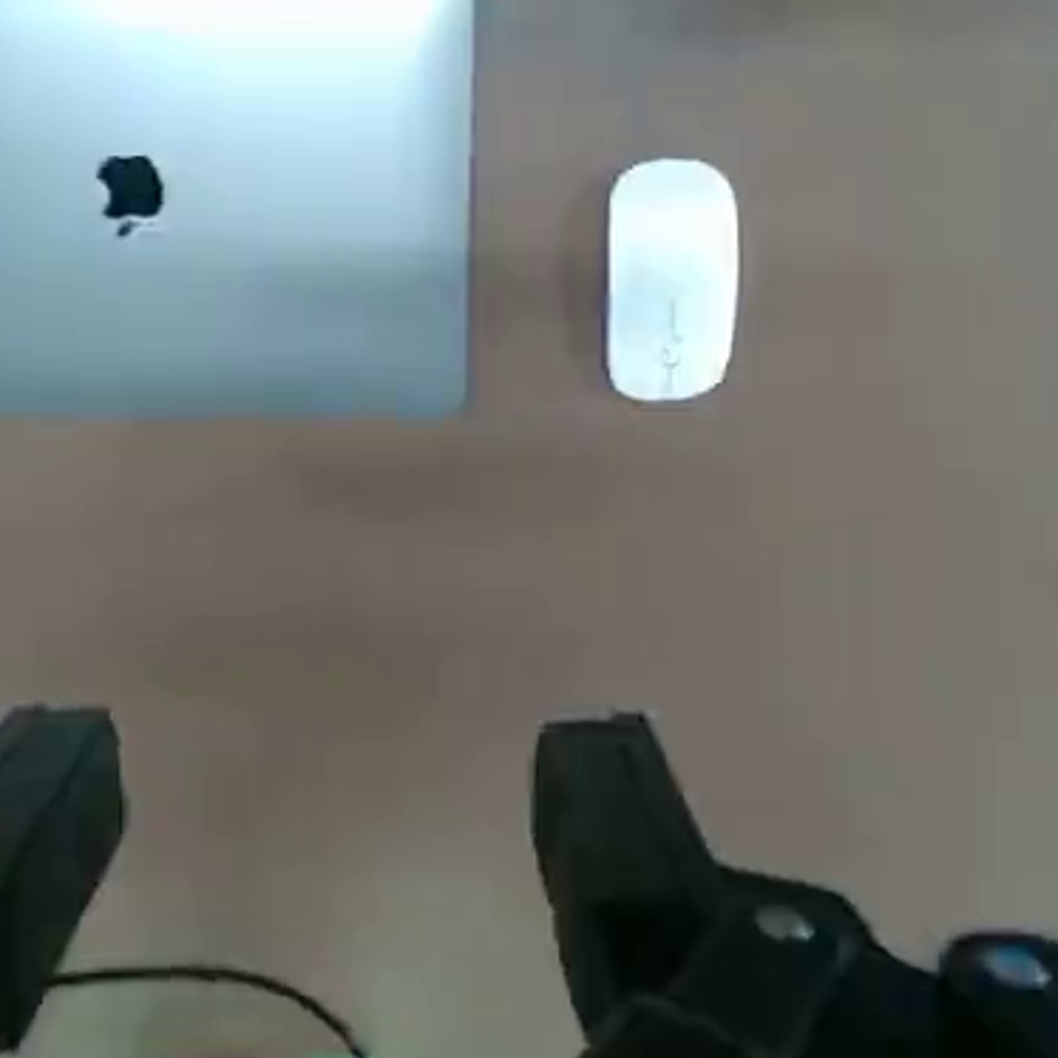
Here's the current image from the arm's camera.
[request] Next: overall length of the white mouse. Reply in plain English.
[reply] A ruler laid along the white mouse would read about 11 cm.
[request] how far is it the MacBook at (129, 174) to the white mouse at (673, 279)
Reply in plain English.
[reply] The MacBook and the white mouse sit about 25 cm from each other.
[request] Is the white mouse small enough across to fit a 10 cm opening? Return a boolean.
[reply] true
